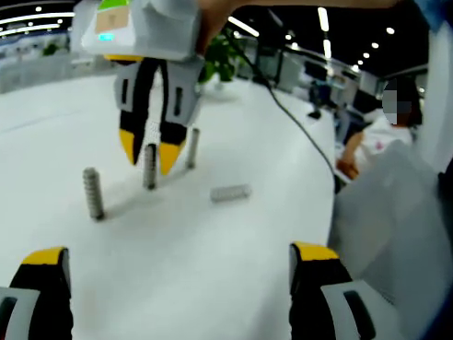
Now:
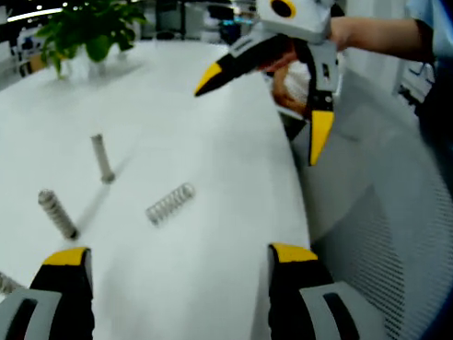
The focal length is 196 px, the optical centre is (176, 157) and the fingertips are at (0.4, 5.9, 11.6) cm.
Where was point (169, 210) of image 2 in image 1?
[228, 199]
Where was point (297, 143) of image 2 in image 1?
[339, 195]
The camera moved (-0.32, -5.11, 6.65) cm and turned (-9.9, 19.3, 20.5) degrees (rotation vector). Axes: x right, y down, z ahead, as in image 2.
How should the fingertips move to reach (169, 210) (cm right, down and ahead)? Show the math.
Same point in image 1: (228, 199)
Lens distortion: small
Without the rotation = (228, 199) rotated by (9.9, -19.3, -20.5) degrees = (167, 156)
Shift in y = 156 - 210 = -54 px
Pixels from centre = 156 - 157 = -1 px
Depth = (focal length * move down - pixels from centre * move ahead) / shift = (196 * (-5.11) - (-1) * 6.65) / (-54) = (-1001.56 - (-6.65)) / (-54) = -994.91 / (-54) = 18.4 cm
Right of the camera = (x - centre x) * depth / focal length = (169 - 176) * 18.4 / 196 = -0.7 cm
Down from the camera = (y - centre y) * depth / focal length = (210 - 157) * 18.4 / 196 = 5.0 cm
Offset = (right, down, depth) - fingertips = (-0.7, 5.0, 18.4) - (0.4, 5.9, 11.6) = (-1.1, -0.9, 6.8) cm
Between the fingers? no
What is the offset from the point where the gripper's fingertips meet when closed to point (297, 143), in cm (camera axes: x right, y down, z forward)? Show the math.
Same point in image 1: (339, 195)
Lens distortion: too large to triangulate
Estimated depth: about 26.4 cm
Right of the camera: about 19.1 cm
Down from the camera: about -2.2 cm
Offset = (right, down, depth) - fingertips = (19.1, -2.2, 26.4) - (0.4, 5.9, 11.6) = (18.7, -8.1, 14.8) cm
Between the fingers? no
